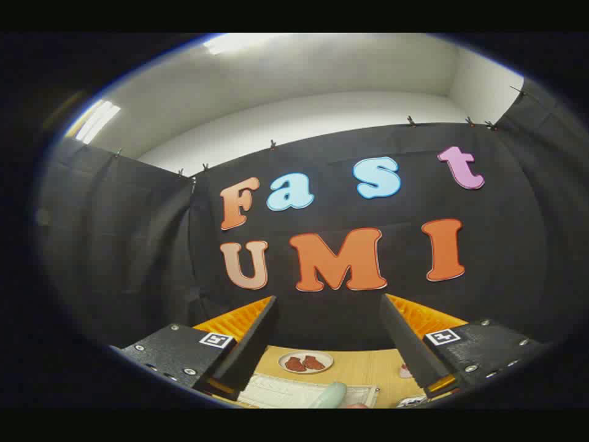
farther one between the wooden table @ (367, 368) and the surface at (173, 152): the surface at (173, 152)
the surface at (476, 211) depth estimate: 520 mm
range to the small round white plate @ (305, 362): 602 mm
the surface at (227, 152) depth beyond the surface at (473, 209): 941 mm
